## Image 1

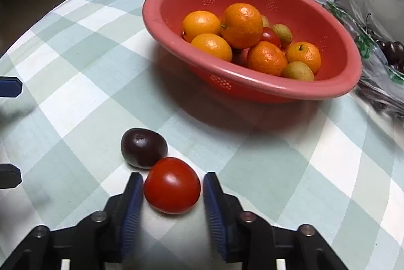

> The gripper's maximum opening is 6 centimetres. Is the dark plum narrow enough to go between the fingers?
yes
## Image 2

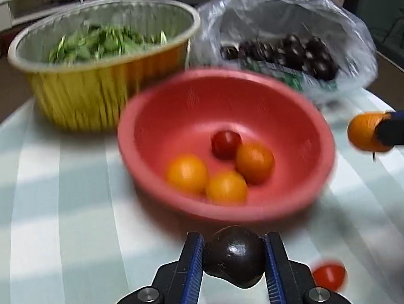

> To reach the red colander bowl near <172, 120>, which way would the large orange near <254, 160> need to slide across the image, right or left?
left
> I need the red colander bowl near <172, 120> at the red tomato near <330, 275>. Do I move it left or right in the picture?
right
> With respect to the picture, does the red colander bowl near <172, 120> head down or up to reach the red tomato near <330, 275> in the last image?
down
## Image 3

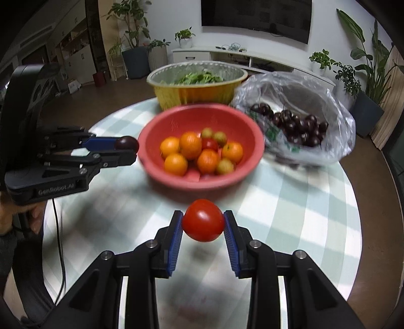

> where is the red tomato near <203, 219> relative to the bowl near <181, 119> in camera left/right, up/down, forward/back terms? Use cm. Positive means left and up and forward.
-4.2, -14.1, -18.5
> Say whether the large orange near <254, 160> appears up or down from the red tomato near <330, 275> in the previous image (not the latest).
up
